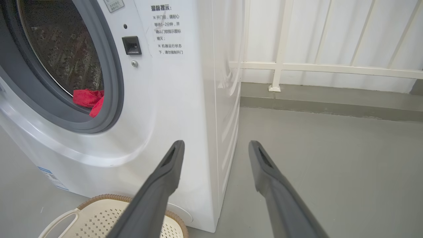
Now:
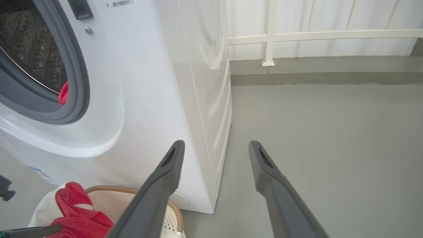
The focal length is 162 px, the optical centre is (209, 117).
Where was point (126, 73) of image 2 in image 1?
[162, 102]
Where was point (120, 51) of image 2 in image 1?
[162, 85]
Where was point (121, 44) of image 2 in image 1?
[164, 81]
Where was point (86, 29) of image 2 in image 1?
[132, 63]
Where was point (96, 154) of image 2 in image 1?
[114, 165]
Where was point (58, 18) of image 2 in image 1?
[110, 50]
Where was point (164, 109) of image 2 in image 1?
[189, 135]
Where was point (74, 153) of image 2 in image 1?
[91, 161]
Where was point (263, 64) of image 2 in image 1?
[269, 89]
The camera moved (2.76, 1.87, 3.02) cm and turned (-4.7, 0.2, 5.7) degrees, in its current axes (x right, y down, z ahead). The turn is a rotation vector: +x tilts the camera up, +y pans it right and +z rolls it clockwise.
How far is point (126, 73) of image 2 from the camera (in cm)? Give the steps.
Same point in image 1: (162, 102)
Lens distortion: small
Without the rotation = (162, 102) rotated by (4.7, -0.2, -5.7) degrees = (159, 93)
Shift in x = 159 − 126 = 33 px
Pixels from centre = 159 − 209 = -50 px
Depth = (focal length × move right − pixels from centre × move ahead) / shift = (162 × 2.76 − (-50) × 3.02) / 33 = (447.12 − (-151)) / 33 = 598.12 / 33 = 18.1 cm
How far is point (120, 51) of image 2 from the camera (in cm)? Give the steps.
Same point in image 1: (162, 85)
Lens distortion: small
Without the rotation = (162, 85) rotated by (4.7, -0.2, -5.7) degrees = (157, 76)
Shift in x = 157 − 120 = 37 px
Pixels from centre = 157 − 209 = -52 px
Depth = (focal length × move right − pixels from centre × move ahead) / shift = (162 × 2.76 − (-52) × 3.02) / 37 = (447.12 − (-157.04)) / 37 = 604.16 / 37 = 16.3 cm
